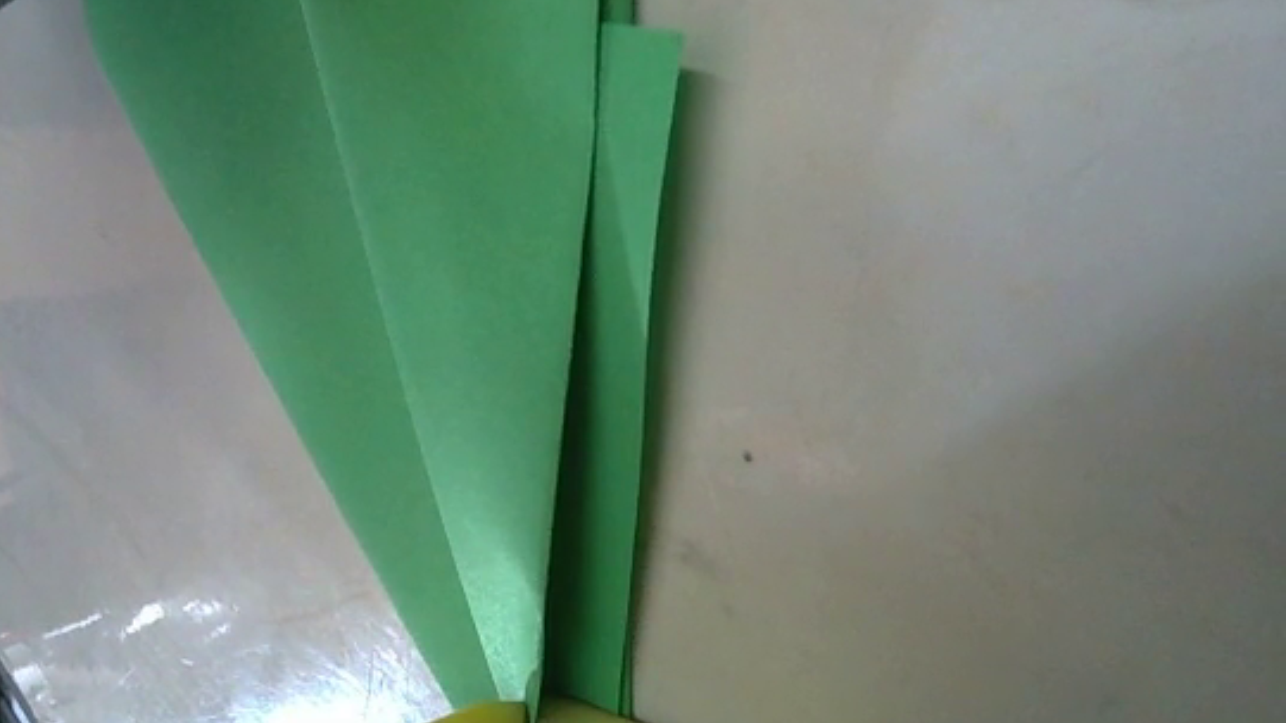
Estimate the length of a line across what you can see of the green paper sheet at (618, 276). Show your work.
True size ≈ 5.8 cm
Edges: (586, 700), (637, 28)
Apparent size = √((637 − 586)² + (700 − 28)²) = 674 px
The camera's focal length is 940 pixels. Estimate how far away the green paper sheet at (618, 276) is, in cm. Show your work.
Depth = focal length × true size / apparent size = 940 × 5.8 / 674 = 8.1 cm
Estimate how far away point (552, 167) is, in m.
0.074
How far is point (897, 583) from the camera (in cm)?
6.2
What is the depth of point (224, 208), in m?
0.116
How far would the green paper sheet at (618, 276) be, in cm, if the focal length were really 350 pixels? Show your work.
Depth = focal length × true size / apparent size = 350 × 5.8 / 674 = 3.0 cm
